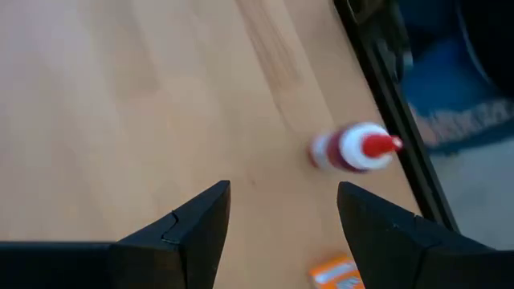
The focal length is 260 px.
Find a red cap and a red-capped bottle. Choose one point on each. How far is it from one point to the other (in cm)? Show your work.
Red cap: pixel (379, 144), depth: about 14.5 cm
Red-capped bottle: pixel (356, 149), depth: about 15.8 cm
Gap across the image: about 0.9 cm
Depth gap = 15.8 - 14.5 = 1.3 cm
Straight-line distance = sqrt(gap across the image^2 + depth gap^2) = sqrt(0.9^2 + 1.3^2) = 1.6 cm
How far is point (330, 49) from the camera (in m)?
0.261
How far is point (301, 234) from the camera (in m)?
0.247
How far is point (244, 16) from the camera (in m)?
0.256
